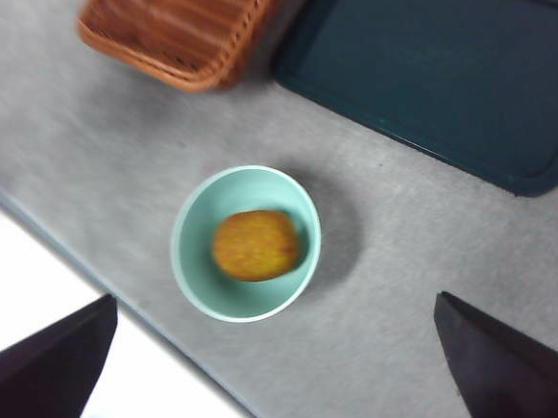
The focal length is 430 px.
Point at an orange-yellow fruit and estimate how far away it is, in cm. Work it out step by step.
Position in the image: (254, 245)
Opposite edges: (211, 245), (299, 245)
Span in pixels = 299 - 211 = 88 px
Actual span: about 7.1 cm
Depth = focal length * actual span / span in pixels = 430 * 7.1 / 88 = 34.7 cm
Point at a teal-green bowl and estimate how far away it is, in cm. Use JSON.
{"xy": [191, 262], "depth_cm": 34.1}
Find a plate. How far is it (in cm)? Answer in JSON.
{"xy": [431, 70], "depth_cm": 36.7}
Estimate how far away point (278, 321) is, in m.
0.362
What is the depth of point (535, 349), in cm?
8.8
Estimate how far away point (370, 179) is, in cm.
36.6
